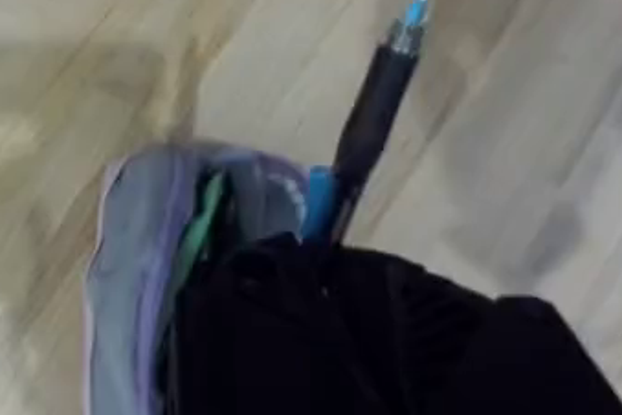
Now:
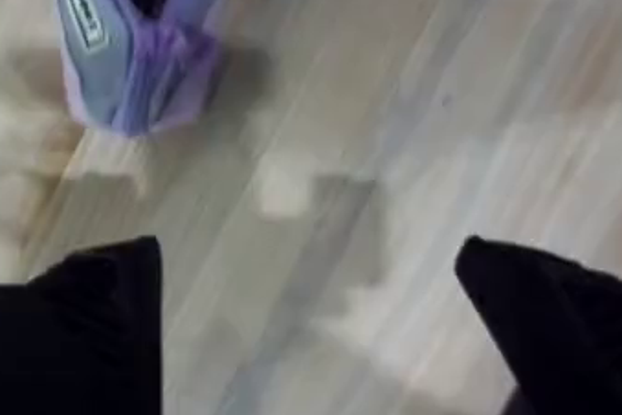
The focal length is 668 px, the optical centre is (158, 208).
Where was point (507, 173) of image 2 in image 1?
out of view
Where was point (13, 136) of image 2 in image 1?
out of view
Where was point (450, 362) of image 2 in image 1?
out of view
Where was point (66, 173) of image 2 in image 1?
out of view
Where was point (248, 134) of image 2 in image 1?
out of view
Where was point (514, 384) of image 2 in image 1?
out of view
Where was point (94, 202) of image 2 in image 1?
out of view
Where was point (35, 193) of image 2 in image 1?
out of view
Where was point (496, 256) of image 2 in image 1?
on the gripper
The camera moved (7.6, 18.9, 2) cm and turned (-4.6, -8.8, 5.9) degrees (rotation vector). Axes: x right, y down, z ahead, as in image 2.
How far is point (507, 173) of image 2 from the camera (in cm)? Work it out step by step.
In image 1: out of view, so can't triangulate
Estimated depth ≈ 37.7 cm
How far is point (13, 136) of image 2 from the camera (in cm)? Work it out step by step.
In image 1: out of view, so can't triangulate
Estimated depth ≈ 35.9 cm
